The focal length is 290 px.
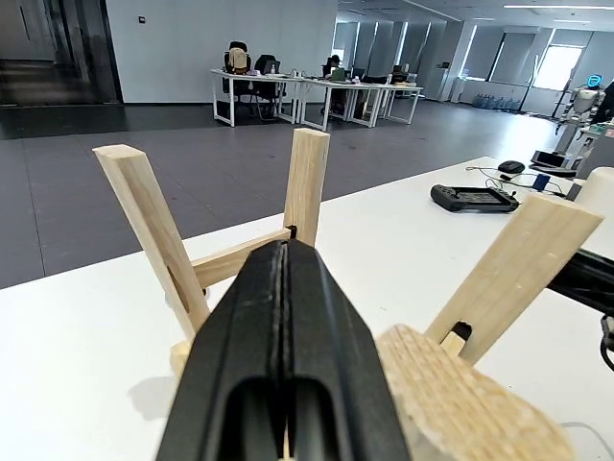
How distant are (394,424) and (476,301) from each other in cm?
14.7

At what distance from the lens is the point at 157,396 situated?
292mm

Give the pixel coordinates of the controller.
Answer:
(476, 197)

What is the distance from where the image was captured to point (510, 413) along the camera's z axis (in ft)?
0.43

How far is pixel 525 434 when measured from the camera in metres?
0.12

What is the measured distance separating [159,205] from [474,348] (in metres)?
0.20

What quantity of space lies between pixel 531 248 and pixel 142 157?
0.20 metres

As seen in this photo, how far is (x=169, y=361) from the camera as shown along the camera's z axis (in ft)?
1.05

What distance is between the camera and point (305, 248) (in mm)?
82

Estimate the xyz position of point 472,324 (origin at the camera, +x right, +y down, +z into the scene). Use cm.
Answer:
(10.2, 5.0, 17.5)

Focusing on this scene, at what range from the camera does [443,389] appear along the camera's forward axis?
0.15m

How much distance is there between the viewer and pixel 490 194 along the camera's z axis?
33.94 inches

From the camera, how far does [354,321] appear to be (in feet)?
0.21

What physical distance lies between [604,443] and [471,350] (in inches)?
10.88

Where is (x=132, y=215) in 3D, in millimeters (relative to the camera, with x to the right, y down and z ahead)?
(-92, -14, 159)
